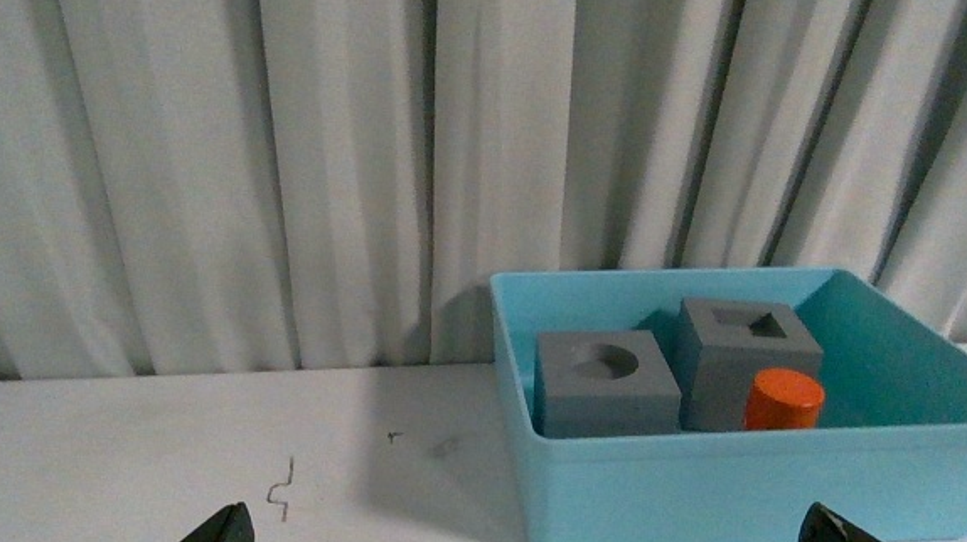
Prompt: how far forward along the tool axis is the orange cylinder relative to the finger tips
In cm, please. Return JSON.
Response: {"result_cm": 28.7}

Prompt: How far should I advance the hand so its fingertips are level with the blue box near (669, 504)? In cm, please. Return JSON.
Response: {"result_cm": 23.3}

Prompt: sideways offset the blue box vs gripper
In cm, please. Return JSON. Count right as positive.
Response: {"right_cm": 12.4}

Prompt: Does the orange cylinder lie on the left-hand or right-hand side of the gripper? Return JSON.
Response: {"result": "right"}

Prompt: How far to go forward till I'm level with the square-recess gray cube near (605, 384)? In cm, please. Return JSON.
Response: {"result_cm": 30.7}

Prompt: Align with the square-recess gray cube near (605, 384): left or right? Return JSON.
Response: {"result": "right"}

